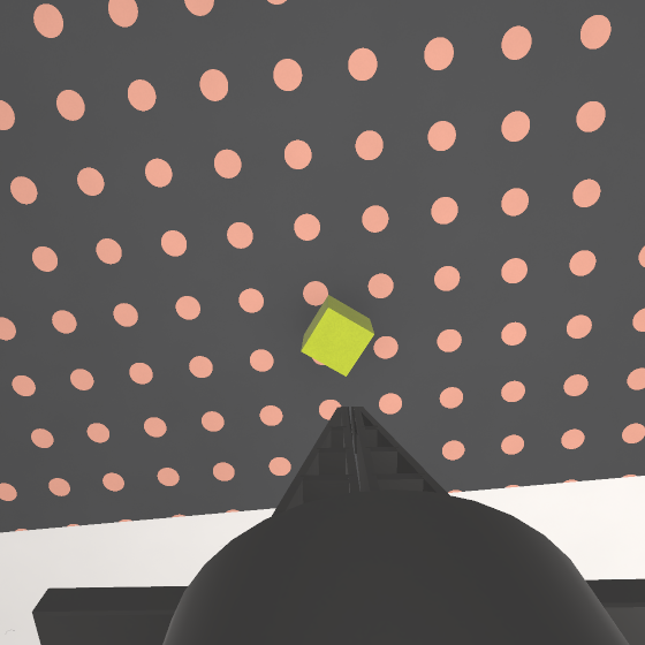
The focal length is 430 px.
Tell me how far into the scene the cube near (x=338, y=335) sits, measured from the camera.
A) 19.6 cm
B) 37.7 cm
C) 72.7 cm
A) 19.6 cm
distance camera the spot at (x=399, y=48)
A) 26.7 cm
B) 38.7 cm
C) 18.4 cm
C) 18.4 cm
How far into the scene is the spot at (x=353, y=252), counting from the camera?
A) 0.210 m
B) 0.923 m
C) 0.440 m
A) 0.210 m
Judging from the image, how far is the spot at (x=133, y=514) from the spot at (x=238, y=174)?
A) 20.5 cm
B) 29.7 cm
A) 20.5 cm
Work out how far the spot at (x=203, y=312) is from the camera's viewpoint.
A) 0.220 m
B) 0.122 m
A) 0.220 m
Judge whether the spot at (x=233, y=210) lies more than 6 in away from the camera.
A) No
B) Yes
B) Yes
